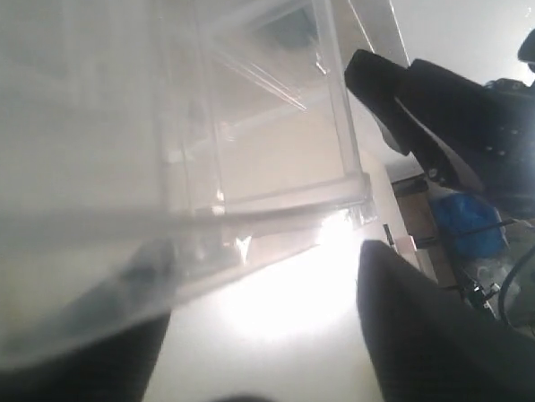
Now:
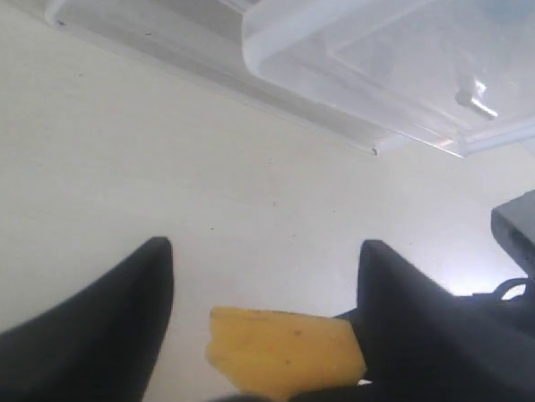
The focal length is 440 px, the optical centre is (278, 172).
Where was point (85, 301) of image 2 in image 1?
on the gripper
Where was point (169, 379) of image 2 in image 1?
out of view
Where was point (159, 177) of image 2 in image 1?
out of view
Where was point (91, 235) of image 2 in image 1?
out of view
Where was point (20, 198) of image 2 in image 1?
out of view
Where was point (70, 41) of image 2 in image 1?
out of view
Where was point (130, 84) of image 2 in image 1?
out of view
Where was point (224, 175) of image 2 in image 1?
out of view
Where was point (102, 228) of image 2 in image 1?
out of view
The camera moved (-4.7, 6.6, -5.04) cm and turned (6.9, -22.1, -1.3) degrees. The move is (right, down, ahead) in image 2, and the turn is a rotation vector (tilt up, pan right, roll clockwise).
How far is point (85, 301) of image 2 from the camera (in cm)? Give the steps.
Match in image 1: it moves with the camera, so can't triangulate
Estimated depth ≈ 8.1 cm
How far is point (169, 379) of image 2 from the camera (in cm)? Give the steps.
Match in image 1: out of view, so can't triangulate
Estimated depth ≈ 23.0 cm
